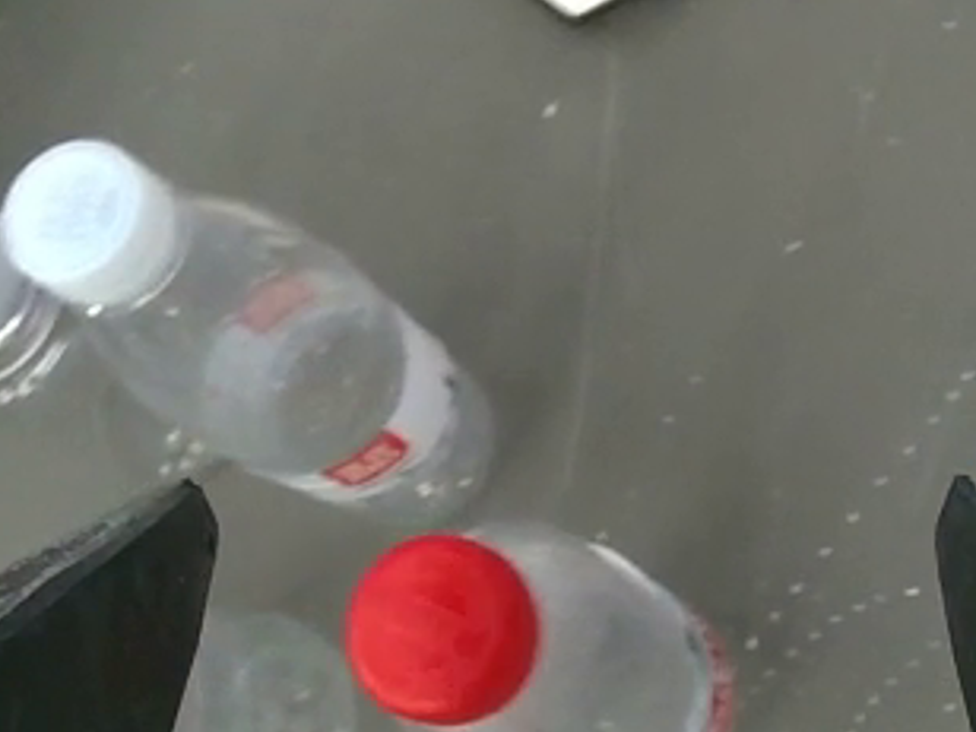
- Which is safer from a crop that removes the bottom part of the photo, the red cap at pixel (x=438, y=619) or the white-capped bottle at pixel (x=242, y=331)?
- The white-capped bottle.
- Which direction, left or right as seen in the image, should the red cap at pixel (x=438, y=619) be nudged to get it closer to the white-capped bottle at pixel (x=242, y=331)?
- Left.
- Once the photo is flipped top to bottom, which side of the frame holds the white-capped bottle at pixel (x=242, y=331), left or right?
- Left.
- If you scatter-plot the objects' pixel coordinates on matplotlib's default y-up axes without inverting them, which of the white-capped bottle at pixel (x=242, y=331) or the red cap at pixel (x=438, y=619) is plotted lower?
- The white-capped bottle.
